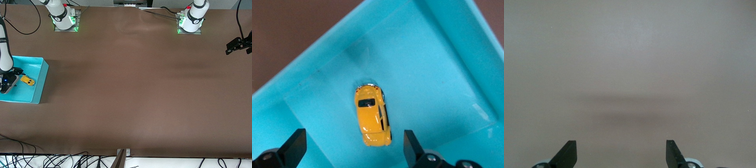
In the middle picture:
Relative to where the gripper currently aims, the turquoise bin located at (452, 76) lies 13.6 cm right and 4.5 cm up.
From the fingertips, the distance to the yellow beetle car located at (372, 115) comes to 7.5 cm.
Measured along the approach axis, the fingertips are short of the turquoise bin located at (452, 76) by 8.3 cm.
